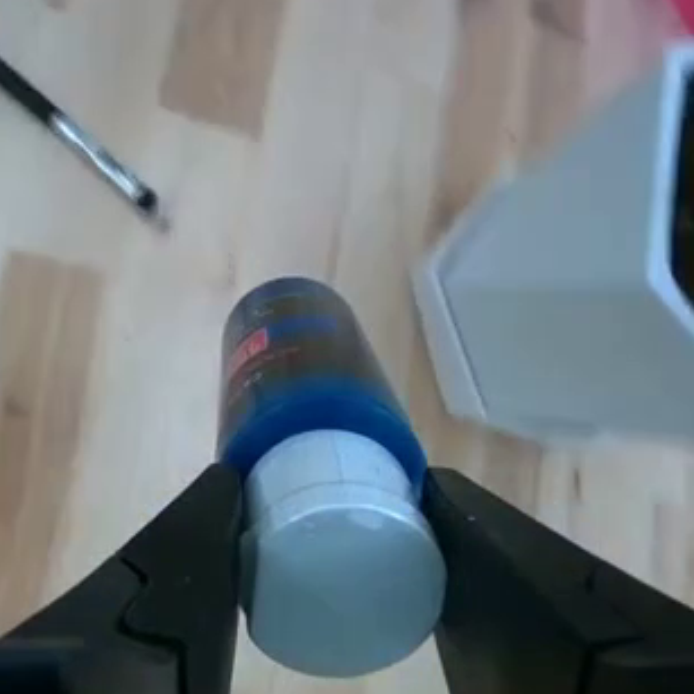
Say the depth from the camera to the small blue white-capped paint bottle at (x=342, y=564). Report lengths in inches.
Around 3.5 in.
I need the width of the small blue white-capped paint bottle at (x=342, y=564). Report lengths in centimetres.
Around 2.7 cm.
